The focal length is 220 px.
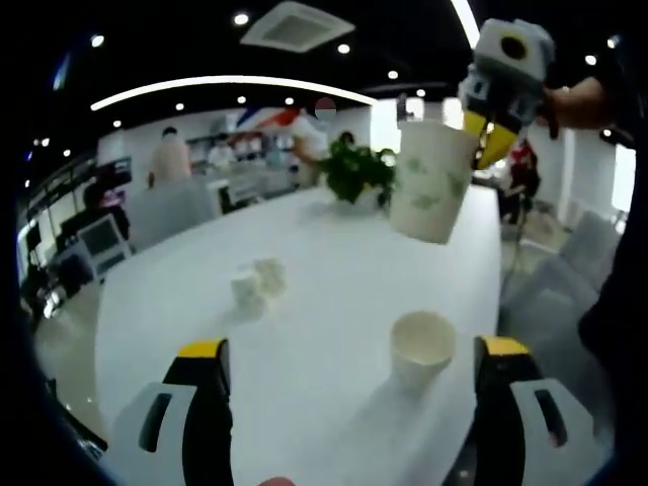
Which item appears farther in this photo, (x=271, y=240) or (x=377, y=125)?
(x=377, y=125)

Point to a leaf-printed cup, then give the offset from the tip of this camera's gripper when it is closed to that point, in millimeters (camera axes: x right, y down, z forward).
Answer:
[432,182], offset (58, -94, 4)

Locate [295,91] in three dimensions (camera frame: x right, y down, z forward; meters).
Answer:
(-1.487, -4.464, 4.794)

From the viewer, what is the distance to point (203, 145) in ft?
11.955

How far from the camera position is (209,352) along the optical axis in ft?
0.264

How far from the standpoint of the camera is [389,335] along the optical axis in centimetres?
32.5

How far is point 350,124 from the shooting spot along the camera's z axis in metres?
5.632

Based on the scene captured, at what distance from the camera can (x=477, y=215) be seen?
34.95 inches

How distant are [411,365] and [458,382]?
0.435ft

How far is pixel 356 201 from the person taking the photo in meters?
0.875

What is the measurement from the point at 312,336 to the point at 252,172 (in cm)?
289.6

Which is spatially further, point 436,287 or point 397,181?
point 436,287

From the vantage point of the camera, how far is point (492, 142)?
0.120m

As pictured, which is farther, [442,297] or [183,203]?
[183,203]

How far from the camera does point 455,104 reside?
3.964 m

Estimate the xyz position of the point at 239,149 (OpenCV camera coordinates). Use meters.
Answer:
(-2.576, -2.380, 4.282)

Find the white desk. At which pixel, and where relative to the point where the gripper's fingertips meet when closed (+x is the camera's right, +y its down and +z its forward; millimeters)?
[324, 273], offset (-51, 6, 373)

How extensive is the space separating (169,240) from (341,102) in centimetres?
635.3

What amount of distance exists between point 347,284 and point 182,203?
3.189 ft
